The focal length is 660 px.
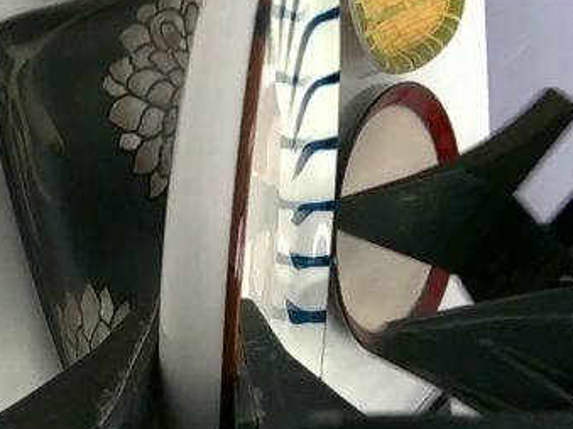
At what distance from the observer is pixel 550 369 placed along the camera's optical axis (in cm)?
23.6

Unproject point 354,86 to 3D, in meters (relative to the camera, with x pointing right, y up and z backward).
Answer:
(0.045, 0.087, -0.462)

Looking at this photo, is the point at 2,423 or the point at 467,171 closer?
the point at 2,423

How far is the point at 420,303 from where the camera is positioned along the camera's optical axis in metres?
0.567

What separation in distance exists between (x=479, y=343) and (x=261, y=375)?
6.06 inches

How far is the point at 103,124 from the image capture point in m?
0.282

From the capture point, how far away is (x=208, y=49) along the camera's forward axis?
10.2cm

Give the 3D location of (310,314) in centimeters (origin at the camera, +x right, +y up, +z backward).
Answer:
(0.9, -4.0, -26.5)

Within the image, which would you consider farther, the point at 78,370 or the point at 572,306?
the point at 572,306

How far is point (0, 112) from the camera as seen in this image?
0.740 ft

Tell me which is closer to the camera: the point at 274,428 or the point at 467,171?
the point at 274,428

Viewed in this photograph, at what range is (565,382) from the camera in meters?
0.238

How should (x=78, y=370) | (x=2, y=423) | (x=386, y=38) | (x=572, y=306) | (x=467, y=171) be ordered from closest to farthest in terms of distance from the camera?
1. (x=2, y=423)
2. (x=78, y=370)
3. (x=572, y=306)
4. (x=467, y=171)
5. (x=386, y=38)

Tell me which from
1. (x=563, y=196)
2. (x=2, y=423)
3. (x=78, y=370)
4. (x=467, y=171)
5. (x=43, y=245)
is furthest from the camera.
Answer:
(x=563, y=196)

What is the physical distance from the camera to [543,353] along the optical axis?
9.18 inches

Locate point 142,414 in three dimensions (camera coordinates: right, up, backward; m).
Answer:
(-0.021, -0.029, -0.094)

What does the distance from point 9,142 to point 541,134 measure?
0.222 m

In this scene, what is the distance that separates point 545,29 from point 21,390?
2.010ft

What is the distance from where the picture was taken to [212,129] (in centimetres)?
9.9

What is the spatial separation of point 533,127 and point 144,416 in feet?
0.831

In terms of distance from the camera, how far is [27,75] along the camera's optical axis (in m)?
0.242

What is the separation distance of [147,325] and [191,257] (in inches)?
1.06

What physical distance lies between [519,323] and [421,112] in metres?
0.323
